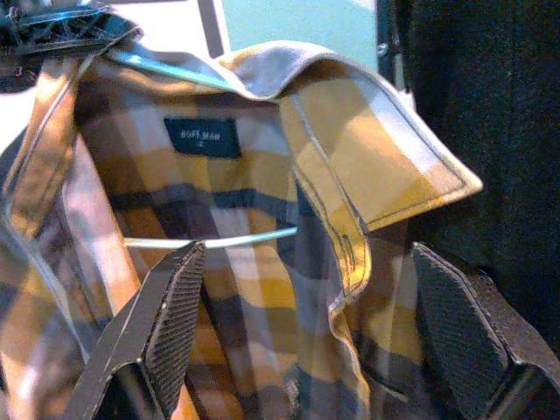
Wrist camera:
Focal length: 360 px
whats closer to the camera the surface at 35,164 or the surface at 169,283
The surface at 169,283
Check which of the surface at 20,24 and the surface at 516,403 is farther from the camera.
The surface at 20,24
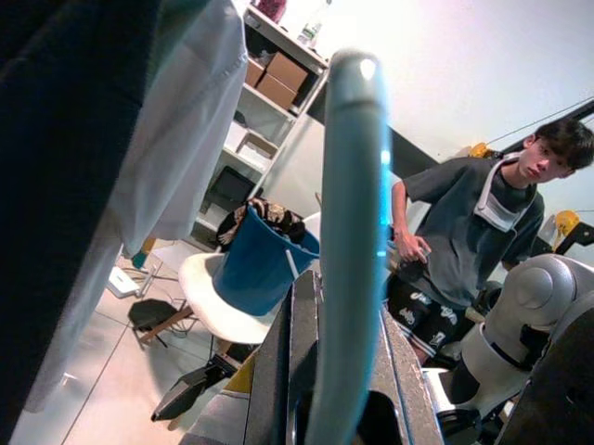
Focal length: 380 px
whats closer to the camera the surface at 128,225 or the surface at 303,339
The surface at 303,339
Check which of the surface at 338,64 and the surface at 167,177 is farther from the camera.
The surface at 167,177
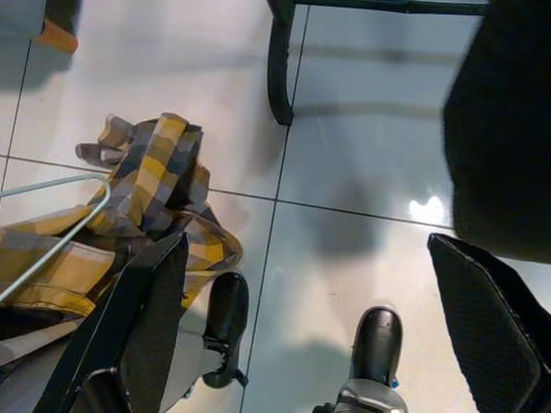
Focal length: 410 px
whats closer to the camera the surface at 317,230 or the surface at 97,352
The surface at 97,352
